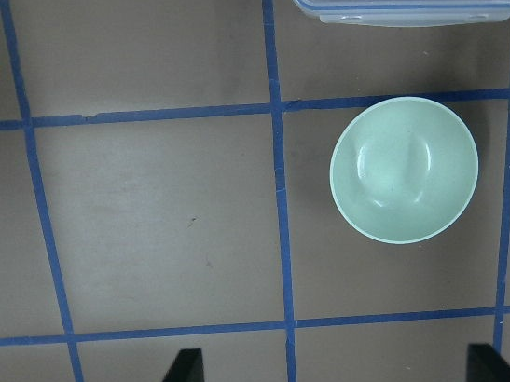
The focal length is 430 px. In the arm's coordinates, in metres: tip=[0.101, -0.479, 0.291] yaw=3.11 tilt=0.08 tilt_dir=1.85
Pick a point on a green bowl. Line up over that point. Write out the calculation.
Green bowl: at (405, 166)
Going straight down, the gripper lands at: (305, 202)
Gap right in the picture ≈ 0.103 m
Gap up in the picture ≈ 0.036 m
Picture right, in the arm's axes = (cos(yaw), sin(yaw)) = (cos(3.11), sin(3.11)) = (-1.000, 0.032)
Picture up, in the arm's axes = (-sin(yaw), cos(yaw)) = (-0.032, -1.000)
Move = gap right × picture right + gap up × picture up = 0.103 × (-1.000, 0.032) + 0.036 × (-0.032, -1.000) = (-0.104, -0.033) m
Target = tip + move = (0.101, -0.479) + (-0.104, -0.033) = (-0.003, -0.512) m
Distance to move = √((-0.104)² + (-0.033)²) = 0.109 m
Lined up to begin with (within 0.02 m)? 0.109 ≥ 0.02, so no
